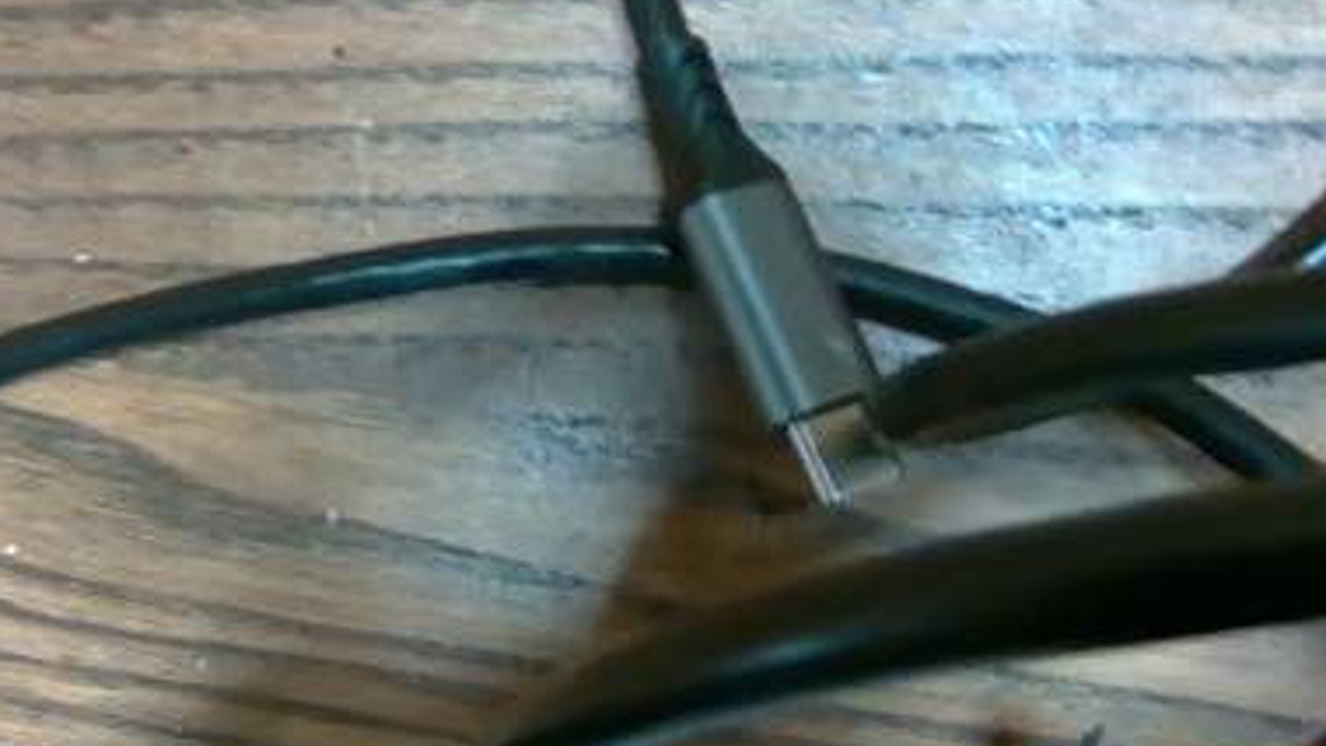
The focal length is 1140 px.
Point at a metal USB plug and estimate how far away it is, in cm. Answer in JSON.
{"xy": [743, 225], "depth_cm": 10.0}
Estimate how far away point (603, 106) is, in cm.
11.2
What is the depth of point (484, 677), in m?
0.114
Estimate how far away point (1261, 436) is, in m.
0.102
